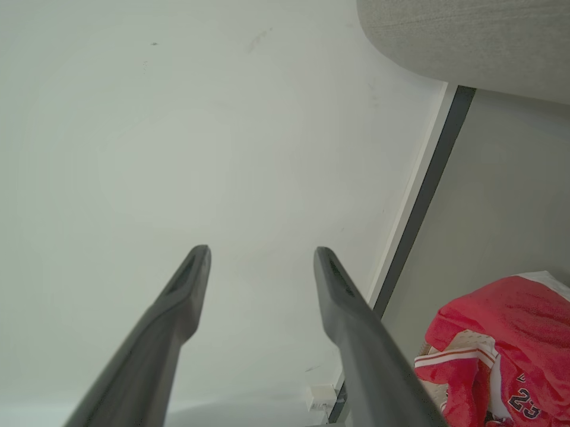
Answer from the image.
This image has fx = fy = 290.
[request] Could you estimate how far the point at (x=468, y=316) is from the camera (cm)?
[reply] It's 40.5cm away.
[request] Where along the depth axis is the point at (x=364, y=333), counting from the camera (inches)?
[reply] Roughly 2.9in from the viewpoint.
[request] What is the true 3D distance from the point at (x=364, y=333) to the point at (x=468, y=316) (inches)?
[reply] I get 16.6in.
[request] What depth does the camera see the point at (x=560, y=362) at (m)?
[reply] 0.299m.
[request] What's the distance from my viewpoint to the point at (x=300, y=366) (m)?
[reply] Roughly 0.933m.
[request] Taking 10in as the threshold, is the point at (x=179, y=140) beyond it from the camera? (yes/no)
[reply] Yes
